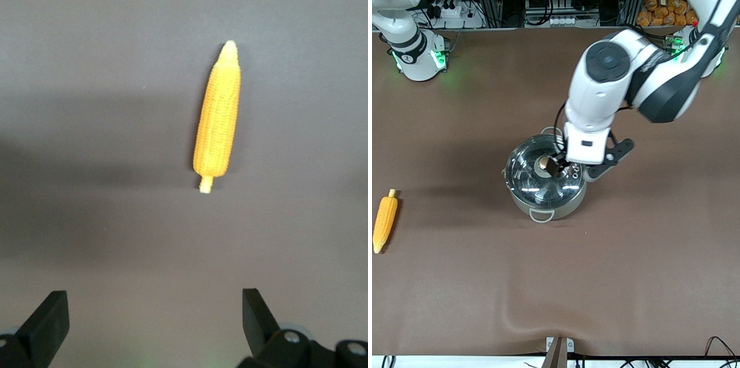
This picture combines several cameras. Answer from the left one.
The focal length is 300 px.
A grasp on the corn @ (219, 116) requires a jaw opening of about 5 cm.
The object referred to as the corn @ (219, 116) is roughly 21 cm long.
